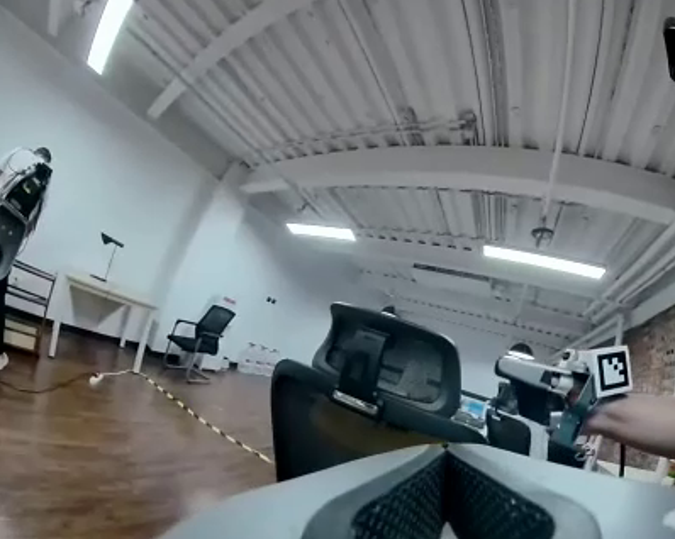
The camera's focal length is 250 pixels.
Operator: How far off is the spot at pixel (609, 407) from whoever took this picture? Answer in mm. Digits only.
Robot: 172
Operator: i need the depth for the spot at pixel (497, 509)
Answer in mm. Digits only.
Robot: 44
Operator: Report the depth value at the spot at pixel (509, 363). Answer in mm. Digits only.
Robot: 277
